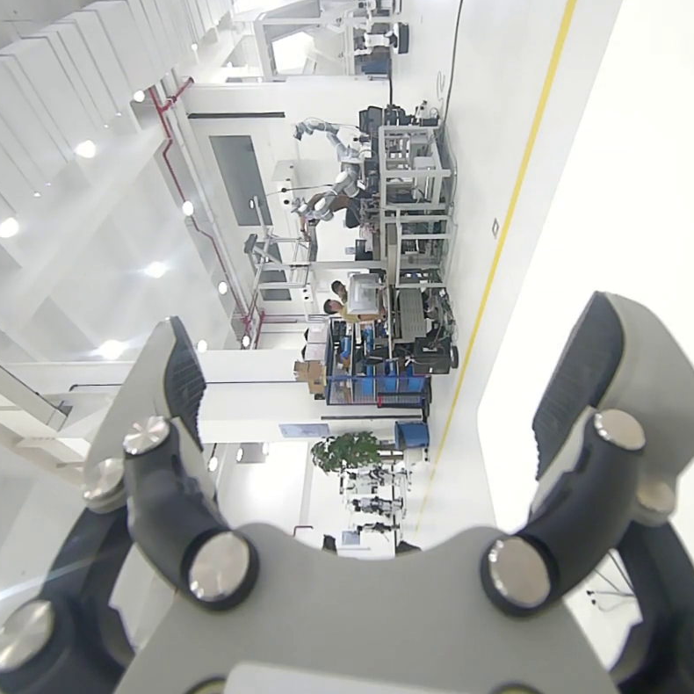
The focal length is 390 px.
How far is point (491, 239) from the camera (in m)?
3.056
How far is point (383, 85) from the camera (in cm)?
656.1
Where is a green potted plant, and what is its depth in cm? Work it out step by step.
Position in the image: (341, 451)
Opposite edges: (312, 458), (377, 445)
Size in pixels = √((377 − 312)² + (458 − 445)²) = 66 px
True size ≈ 106.8 cm
Depth = focal length × true size / size in pixels = 390 × 106.8 / 66 = 631.1 cm
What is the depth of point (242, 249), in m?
7.275
